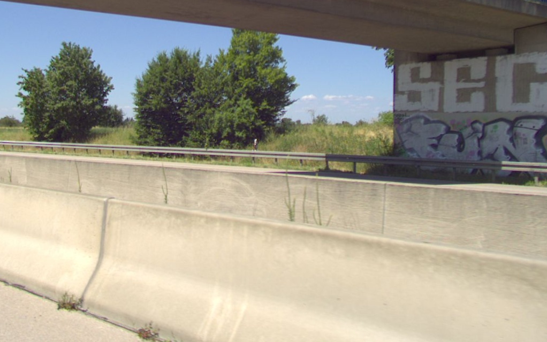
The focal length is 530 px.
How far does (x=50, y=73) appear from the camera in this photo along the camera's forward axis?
44481mm

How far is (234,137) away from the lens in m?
32.8

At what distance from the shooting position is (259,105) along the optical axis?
32880 mm

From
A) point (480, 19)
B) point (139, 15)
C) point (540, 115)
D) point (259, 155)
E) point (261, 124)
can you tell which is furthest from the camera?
point (261, 124)

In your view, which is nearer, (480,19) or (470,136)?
(480,19)

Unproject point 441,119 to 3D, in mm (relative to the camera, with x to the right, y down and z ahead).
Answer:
(7310, -2282, 24854)

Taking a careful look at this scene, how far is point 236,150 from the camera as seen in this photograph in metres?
32.2

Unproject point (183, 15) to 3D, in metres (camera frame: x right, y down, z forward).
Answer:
(-2.88, -4.85, 16.65)

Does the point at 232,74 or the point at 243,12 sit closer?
the point at 243,12

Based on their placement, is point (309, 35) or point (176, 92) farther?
point (176, 92)

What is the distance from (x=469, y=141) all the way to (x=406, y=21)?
23.7 feet

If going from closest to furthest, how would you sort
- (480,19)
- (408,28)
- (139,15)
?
(139,15) → (408,28) → (480,19)

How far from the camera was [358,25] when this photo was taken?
62.4ft

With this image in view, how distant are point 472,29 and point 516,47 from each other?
2721 millimetres

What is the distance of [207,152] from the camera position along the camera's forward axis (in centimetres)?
2812

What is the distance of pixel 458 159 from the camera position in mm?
24584

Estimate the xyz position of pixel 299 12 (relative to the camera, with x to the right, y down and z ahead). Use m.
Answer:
(0.82, -4.88, 16.79)

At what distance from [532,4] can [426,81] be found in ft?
17.5

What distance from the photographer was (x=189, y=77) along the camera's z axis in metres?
33.5

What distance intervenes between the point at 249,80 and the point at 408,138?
10.9m

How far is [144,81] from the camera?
34488 mm

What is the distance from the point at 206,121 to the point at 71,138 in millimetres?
16844

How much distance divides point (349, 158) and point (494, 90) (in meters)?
6.52
